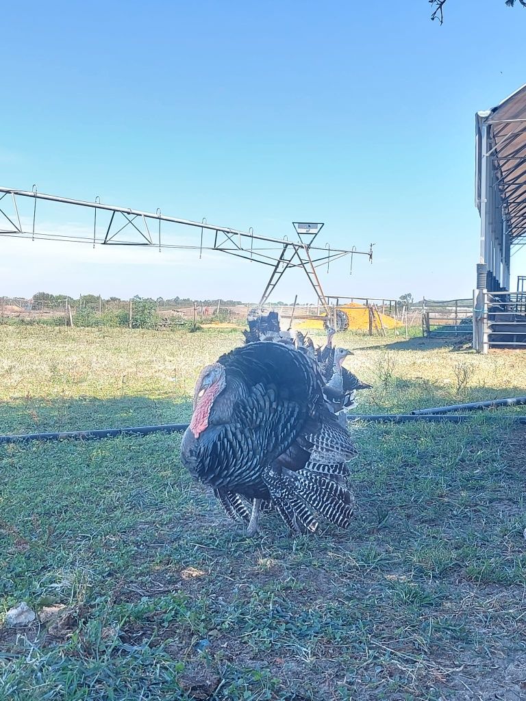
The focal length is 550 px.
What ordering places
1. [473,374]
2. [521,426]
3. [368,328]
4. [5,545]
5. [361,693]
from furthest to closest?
[368,328] → [473,374] → [521,426] → [5,545] → [361,693]

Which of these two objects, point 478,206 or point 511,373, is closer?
point 511,373

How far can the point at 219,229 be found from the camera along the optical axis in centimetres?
1555

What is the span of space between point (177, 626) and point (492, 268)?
22186mm

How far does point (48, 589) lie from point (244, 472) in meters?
1.28

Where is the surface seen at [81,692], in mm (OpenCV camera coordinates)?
(-751, 1418, 2295)

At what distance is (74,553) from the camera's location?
11.8ft

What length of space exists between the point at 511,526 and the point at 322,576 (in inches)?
62.0

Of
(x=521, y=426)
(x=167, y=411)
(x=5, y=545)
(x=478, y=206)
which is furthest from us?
(x=478, y=206)

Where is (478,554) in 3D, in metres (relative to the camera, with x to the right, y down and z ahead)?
(1.39, 1.32, 3.57)

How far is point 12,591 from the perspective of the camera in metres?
3.12

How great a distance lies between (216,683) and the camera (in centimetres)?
240

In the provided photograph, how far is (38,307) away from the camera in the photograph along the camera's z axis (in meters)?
34.6

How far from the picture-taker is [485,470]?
515 centimetres

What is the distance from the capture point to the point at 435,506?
442cm

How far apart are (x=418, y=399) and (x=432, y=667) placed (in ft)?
20.1

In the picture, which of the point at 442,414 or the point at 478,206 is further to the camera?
the point at 478,206

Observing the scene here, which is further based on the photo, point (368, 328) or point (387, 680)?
point (368, 328)

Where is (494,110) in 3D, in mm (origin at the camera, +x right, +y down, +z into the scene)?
(6255, -6477, 14938)

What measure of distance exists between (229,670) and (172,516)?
1872 millimetres

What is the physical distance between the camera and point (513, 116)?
51.6 feet

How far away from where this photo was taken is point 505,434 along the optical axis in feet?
20.1

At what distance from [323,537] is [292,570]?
1.68 ft
